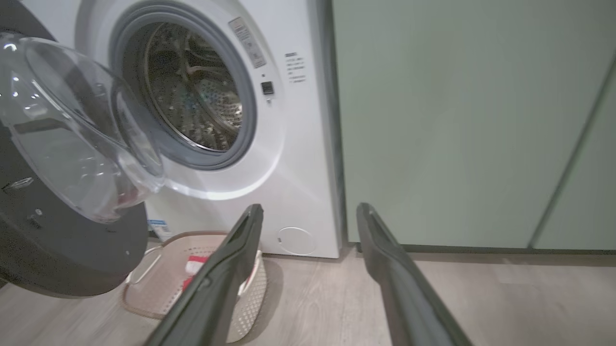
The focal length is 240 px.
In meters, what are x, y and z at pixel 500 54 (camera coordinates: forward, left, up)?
(0.354, -0.298, 0.219)

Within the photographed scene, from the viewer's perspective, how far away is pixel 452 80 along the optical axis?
38.8 cm

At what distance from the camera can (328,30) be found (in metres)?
0.392

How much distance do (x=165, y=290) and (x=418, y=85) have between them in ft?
2.534

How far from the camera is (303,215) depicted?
60.6cm

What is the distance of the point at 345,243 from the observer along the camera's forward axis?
76.5 centimetres

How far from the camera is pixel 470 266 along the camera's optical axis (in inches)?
25.15

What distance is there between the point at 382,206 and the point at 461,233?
0.668 feet

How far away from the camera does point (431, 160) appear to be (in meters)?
0.475

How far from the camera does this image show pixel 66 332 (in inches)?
24.64

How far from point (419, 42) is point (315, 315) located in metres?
0.606

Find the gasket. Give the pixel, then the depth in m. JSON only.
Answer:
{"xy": [246, 120], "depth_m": 0.503}

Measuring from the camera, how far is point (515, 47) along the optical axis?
34.6 cm

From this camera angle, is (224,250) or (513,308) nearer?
(224,250)

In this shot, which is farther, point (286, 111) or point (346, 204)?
point (346, 204)

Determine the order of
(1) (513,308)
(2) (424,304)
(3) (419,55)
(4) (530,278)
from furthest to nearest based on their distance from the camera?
1. (4) (530,278)
2. (1) (513,308)
3. (3) (419,55)
4. (2) (424,304)

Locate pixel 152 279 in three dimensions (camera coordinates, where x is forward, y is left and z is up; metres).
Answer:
(0.604, 0.410, -0.224)

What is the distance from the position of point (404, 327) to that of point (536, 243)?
0.707m

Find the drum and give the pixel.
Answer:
[192, 95]
